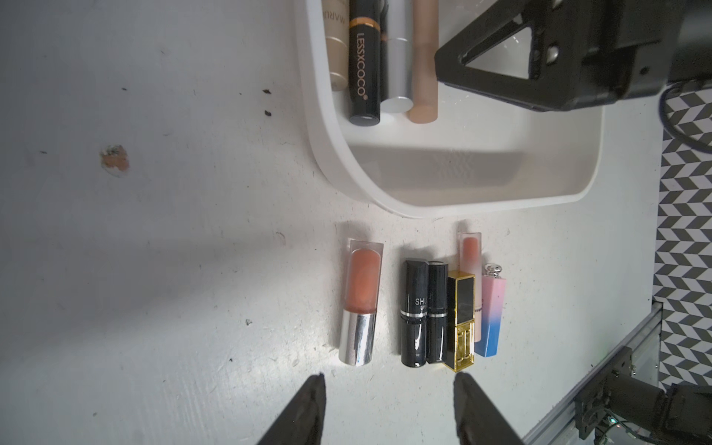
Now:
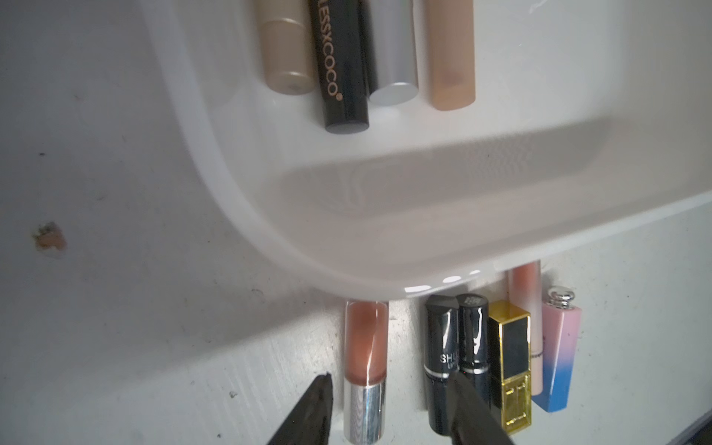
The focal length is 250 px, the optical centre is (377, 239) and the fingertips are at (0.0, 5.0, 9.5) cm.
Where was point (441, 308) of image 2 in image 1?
[417, 263]
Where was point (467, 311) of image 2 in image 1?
[433, 267]
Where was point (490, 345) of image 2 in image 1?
[448, 297]
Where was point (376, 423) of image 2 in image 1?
[367, 347]
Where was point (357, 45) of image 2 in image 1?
[378, 67]
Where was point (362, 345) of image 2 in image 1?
[361, 282]
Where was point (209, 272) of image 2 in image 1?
[244, 212]
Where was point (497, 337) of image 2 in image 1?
[453, 290]
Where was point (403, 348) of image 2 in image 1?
[385, 299]
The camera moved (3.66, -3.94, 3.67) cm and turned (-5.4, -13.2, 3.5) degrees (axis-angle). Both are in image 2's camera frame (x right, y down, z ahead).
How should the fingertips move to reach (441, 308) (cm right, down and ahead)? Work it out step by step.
Match in image 1: (417, 263)
Lens distortion: small
With the camera's turn undone = (417, 263) rotated by (5.4, 13.2, -3.5) degrees = (480, 236)
Disparity in y = 236 - 308 = -72 px
Pixels from centre = 236 - 239 = -3 px
Depth = (focal length * move down - pixels from centre * move ahead) / disparity = (250 * (-3.94) - (-3) * 3.67) / (-72) = (-985 - (-11.01)) / (-72) = -973.99 / (-72) = 13.5 cm
Right of the camera: about 3.4 cm
Down from the camera: about 3.5 cm
Offset = (right, down, depth) - fingertips = (3.4, 3.5, 13.5) - (0.0, 5.0, 9.5) = (3.4, -1.5, 4.0) cm
Would closing now pinch that exact spot? no
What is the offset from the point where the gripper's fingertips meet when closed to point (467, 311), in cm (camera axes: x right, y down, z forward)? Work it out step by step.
Match in image 1: (433, 267)
Lens distortion: small
With the camera's turn undone = (433, 267) rotated by (5.4, 13.2, -3.5) degrees = (499, 239)
Disparity in y = 239 - 311 = -72 px
Pixels from centre = 239 - 239 = 0 px
Depth = (focal length * move down - pixels from centre * move ahead) / disparity = (250 * (-3.94) - 0 * 3.67) / (-72) = (-985 - 0) / (-72) = -985 / (-72) = 13.7 cm
Right of the camera: about 4.9 cm
Down from the camera: about 3.7 cm
Offset = (right, down, depth) - fingertips = (4.9, 3.7, 13.7) - (0.0, 5.0, 9.5) = (4.9, -1.3, 4.2) cm
Would closing now pinch that exact spot? no
